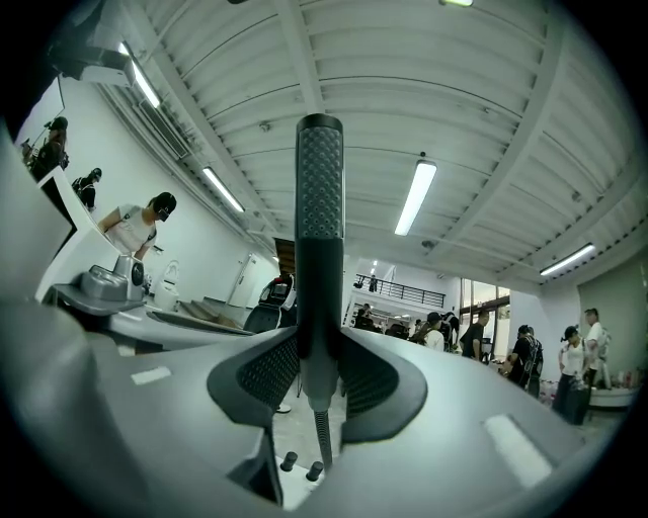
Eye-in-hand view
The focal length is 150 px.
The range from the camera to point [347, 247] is 3.32 m.
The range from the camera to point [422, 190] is 1.30 m.
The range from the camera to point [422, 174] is 1.15 m.
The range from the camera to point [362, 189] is 1.96 m.
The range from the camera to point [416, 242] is 2.63 m.
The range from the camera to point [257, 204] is 2.94 m.
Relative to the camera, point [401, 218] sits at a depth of 1.76 m.
